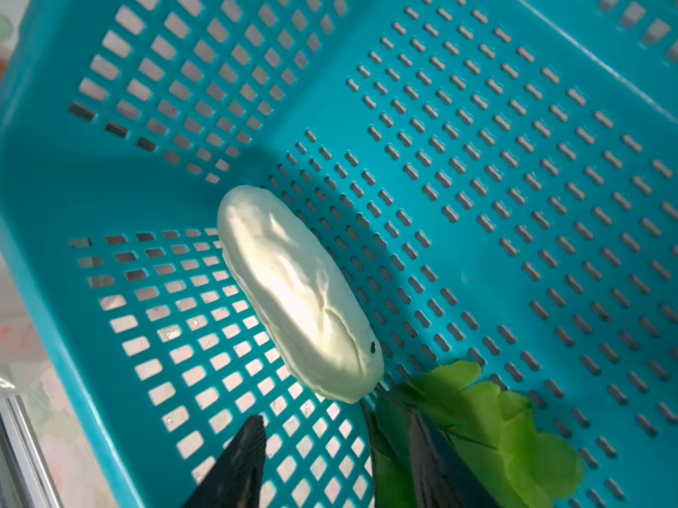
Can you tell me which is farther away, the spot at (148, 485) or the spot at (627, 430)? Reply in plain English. Of the spot at (148, 485) and the spot at (627, 430), the more distant from the viewpoint is the spot at (627, 430).
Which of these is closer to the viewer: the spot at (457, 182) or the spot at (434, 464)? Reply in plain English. In this photo, of the spot at (457, 182) and the spot at (434, 464), the one closer to the camera is the spot at (434, 464).
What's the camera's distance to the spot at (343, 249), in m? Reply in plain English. The spot at (343, 249) appears at a camera distance of 0.175 meters.
